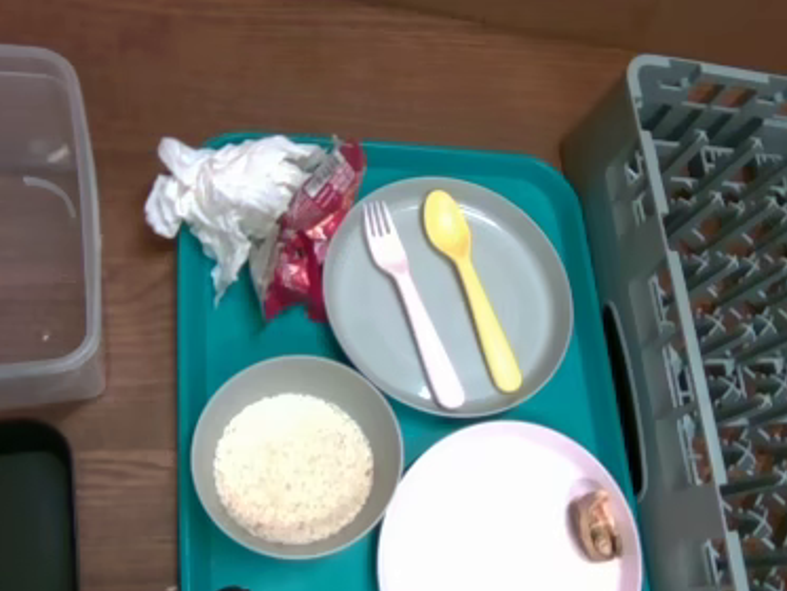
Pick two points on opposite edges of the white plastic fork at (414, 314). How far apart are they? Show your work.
Actual span ≈ 16.0 cm
Edge pixels: (368, 202), (452, 407)
Span in pixels = √((452 - 368)² + (407 - 202)²) = 222 px
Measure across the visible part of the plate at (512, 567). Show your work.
Actual span ≈ 18.3 cm
Edge pixels: (378, 567), (640, 567)
Span in pixels = 640 - 378 = 262 px
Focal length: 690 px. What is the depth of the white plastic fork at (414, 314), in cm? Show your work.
Depth = focal length × actual span / span in pixels = 690 × 16.0 / 222 = 49.7 cm
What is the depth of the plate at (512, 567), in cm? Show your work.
Depth = focal length × actual span / span in pixels = 690 × 18.3 / 262 = 48.2 cm
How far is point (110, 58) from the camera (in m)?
0.49
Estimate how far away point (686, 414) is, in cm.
45.8
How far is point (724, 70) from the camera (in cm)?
54.0
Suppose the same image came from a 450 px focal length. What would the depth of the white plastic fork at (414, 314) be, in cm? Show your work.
Depth = focal length × actual span / span in pixels = 450 × 16.0 / 222 = 32.4 cm
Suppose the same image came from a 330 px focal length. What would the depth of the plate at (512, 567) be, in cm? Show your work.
Depth = focal length × actual span / span in pixels = 330 × 18.3 / 262 = 23.0 cm
